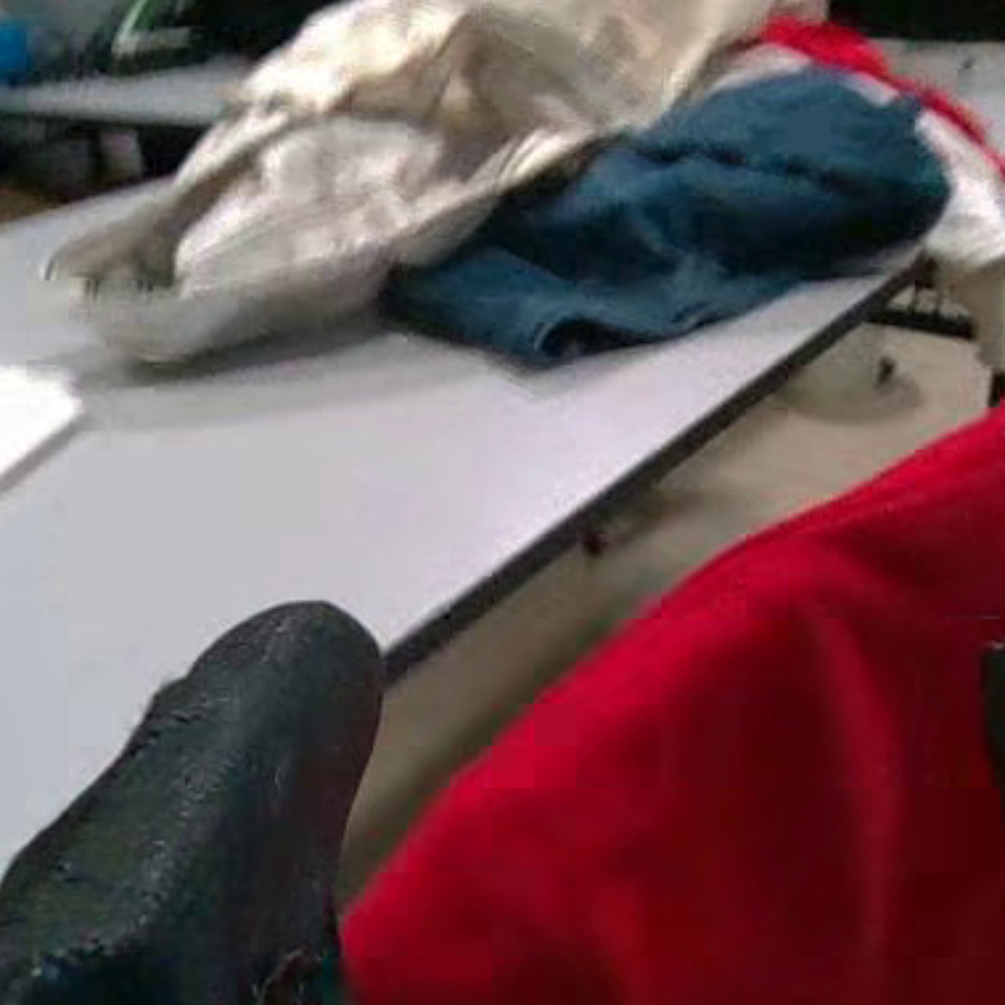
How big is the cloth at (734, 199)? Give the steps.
Real span ≈ 32.3 cm
Edge pixels: (425, 330), (917, 122)
Span in pixels = √((917 − 425)² + (330 − 122)²) = 534 px
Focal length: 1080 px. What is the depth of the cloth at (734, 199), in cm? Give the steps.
Distance = focal length × real span ÷ span in pixels = 1080 × 32.3 ÷ 534 = 65.3 cm
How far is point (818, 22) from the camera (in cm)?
91.7
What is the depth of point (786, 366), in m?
0.57
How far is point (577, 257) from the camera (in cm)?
61.8
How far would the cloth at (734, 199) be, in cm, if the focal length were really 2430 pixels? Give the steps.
Distance = focal length × real span ÷ span in pixels = 2430 × 32.3 ÷ 534 = 147.0 cm
